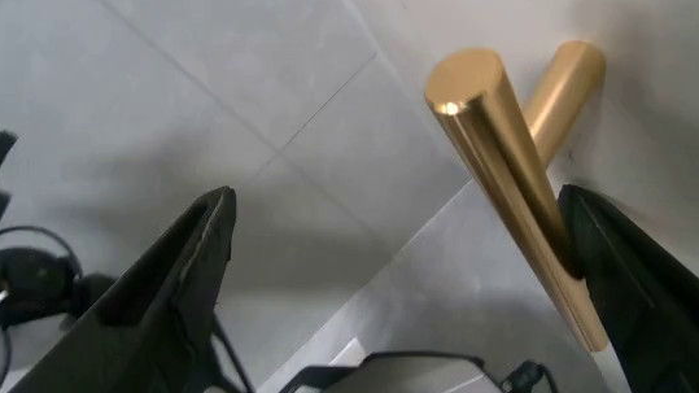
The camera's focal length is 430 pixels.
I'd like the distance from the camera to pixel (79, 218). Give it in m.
~0.611 metres
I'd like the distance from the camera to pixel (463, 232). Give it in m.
~0.854 metres
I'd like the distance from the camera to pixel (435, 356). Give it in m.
~0.534 metres
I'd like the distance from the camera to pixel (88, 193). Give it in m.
~0.596 metres
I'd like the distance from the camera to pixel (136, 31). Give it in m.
~0.509 metres
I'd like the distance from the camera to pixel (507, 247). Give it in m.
~0.786 metres
